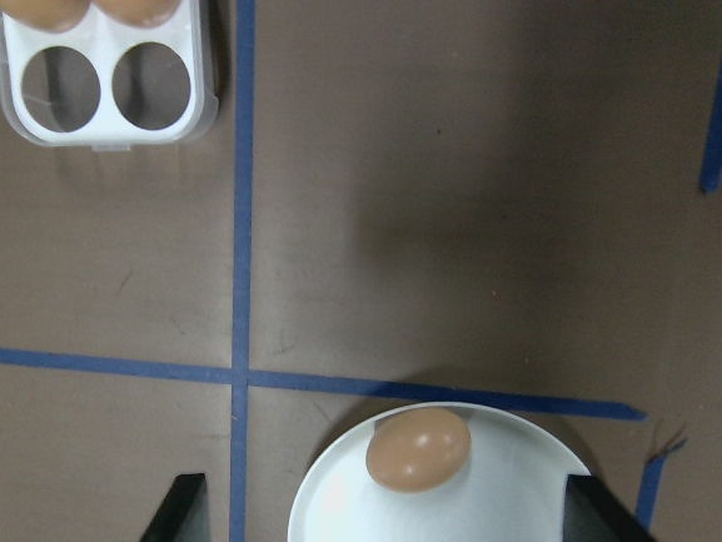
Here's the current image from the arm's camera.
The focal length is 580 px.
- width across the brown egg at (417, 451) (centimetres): 5.3
